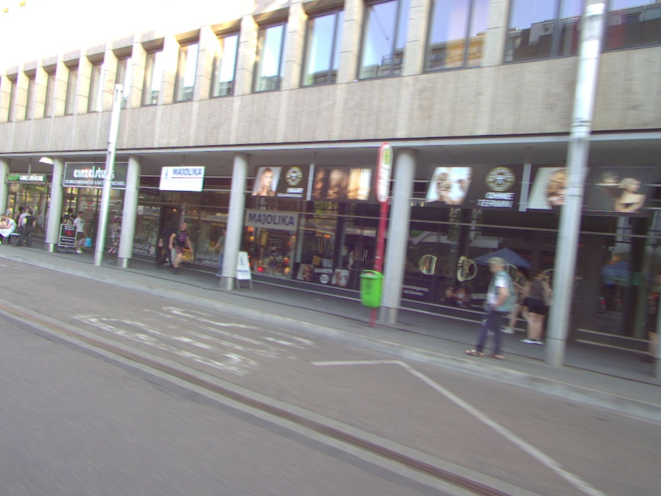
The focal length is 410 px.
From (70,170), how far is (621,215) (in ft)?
60.8

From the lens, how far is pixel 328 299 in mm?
12496

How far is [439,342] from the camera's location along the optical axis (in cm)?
750

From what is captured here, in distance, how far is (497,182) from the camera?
8.13 metres

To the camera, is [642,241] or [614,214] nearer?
[614,214]

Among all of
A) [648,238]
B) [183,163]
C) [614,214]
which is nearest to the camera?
[614,214]

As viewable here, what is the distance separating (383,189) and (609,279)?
243 inches

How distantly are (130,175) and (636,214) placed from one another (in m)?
14.5

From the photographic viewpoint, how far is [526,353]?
7.58 metres

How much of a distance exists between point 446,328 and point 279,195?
5452mm

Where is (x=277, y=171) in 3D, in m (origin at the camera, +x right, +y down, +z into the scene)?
(-1.44, -1.99, 11.18)

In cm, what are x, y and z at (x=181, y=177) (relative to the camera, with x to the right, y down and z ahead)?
(-474, -218, 1326)

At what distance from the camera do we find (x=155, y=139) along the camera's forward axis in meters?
13.4

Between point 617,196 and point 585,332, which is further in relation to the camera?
point 585,332

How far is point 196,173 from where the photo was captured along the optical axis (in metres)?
12.9

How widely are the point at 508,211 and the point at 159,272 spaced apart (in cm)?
1194

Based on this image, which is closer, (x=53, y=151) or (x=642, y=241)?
(x=642, y=241)

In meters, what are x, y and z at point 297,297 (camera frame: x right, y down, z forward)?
(-0.95, 1.41, 11.94)

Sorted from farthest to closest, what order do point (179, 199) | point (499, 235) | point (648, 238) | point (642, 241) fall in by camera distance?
1. point (179, 199)
2. point (499, 235)
3. point (642, 241)
4. point (648, 238)

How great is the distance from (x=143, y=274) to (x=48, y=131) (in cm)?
858

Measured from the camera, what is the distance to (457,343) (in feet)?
25.3

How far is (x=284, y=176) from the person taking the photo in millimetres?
11012

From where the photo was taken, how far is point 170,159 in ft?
46.9
